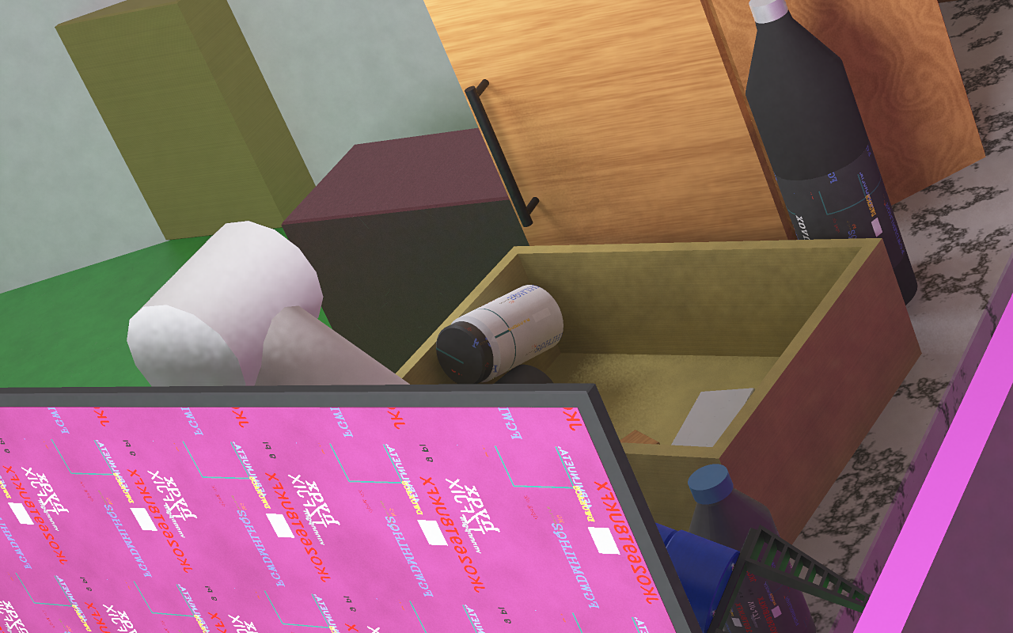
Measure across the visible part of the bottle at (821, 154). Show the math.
Real size ≈ 8.7 cm
Edge pixels: (773, 171), (868, 138)
Size in pixels = √((868 − 773)² + (171 − 138)²) = 101 px
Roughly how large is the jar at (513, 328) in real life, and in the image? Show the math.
Real size ≈ 12.5 cm
Edge pixels: (441, 365), (558, 307)
Size in pixels = √((558 − 441)² + (365 − 307)²) = 131 px
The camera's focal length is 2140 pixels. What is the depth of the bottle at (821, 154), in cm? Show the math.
Distance = focal length × real size / size in pixels = 2140 × 8.7 / 101 = 184.3 cm
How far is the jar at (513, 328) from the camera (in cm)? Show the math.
Distance = focal length × real size / size in pixels = 2140 × 12.5 / 131 = 204.2 cm
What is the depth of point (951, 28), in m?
2.39
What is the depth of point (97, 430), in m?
1.23
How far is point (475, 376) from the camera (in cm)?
191.6
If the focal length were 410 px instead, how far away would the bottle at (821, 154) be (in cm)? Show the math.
Distance = focal length × real size / size in pixels = 410 × 8.7 / 101 = 35.3 cm
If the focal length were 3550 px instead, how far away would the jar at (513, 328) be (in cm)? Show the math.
Distance = focal length × real size / size in pixels = 3550 × 12.5 / 131 = 338.7 cm
